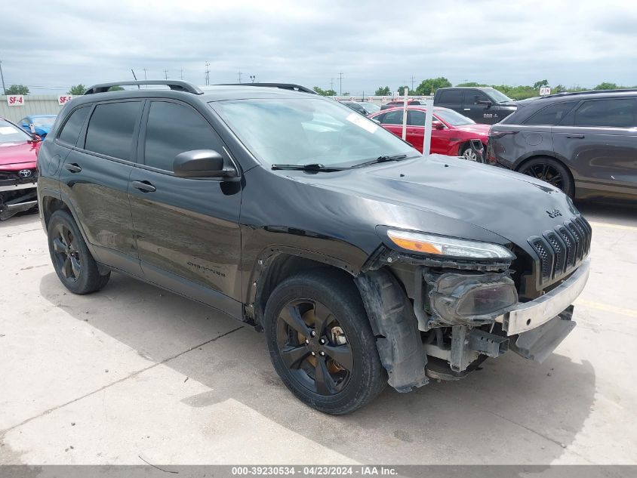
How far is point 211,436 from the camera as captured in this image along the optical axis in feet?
9.36

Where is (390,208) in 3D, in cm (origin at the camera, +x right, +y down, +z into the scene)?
(36, -15, 264)

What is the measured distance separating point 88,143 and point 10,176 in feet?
14.7

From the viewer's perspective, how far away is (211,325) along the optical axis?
4.25 m

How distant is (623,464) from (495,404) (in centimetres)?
70

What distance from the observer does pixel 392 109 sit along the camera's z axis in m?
13.2

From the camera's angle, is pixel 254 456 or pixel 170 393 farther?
pixel 170 393

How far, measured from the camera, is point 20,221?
8.31 metres

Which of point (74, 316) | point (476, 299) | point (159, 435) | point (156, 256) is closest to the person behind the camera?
point (476, 299)

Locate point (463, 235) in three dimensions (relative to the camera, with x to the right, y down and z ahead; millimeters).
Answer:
(696, -18, 2522)

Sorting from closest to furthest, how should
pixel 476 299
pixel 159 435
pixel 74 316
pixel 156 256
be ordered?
pixel 476 299, pixel 159 435, pixel 156 256, pixel 74 316

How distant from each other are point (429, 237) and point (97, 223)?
294 centimetres

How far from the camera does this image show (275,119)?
3.58 metres

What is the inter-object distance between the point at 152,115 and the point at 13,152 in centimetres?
591

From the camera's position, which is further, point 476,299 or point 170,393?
point 170,393

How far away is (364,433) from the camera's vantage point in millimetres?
2861

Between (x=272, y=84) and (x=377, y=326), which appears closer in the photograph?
(x=377, y=326)

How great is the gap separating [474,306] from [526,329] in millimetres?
324

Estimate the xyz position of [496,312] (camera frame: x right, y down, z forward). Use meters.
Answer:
(0.83, 0.34, 2.46)

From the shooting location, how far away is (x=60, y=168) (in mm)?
4635

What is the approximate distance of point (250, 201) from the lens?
3082mm

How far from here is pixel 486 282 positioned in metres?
2.44

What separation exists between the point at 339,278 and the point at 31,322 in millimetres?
2961
